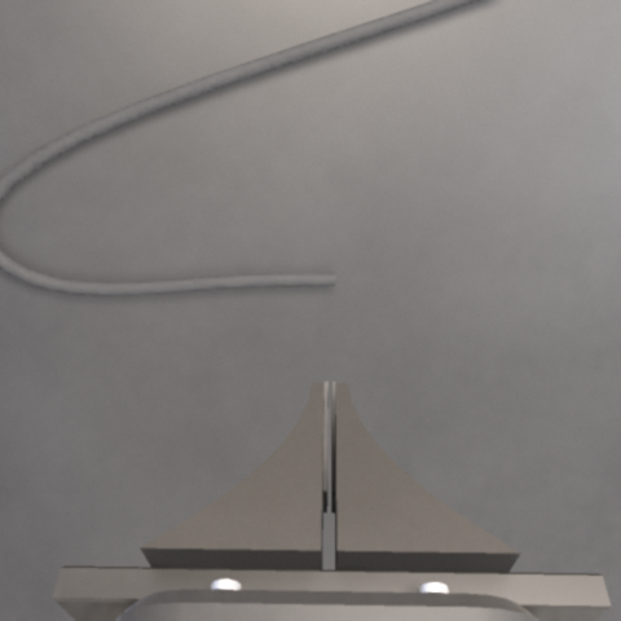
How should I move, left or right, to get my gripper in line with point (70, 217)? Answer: Left
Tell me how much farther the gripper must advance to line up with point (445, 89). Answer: 0.183 m
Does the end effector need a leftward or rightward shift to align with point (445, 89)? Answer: Right
